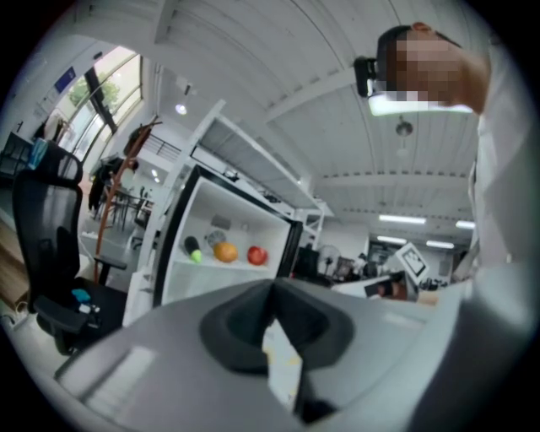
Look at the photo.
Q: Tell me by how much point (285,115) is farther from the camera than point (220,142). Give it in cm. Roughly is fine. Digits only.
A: 53
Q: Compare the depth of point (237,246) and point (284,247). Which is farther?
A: point (237,246)
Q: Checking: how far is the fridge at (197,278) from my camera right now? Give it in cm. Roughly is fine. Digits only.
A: 44
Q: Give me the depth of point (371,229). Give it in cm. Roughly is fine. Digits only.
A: 462
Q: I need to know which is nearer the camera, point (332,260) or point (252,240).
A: point (252,240)
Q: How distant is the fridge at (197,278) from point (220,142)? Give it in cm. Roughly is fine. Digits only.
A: 114
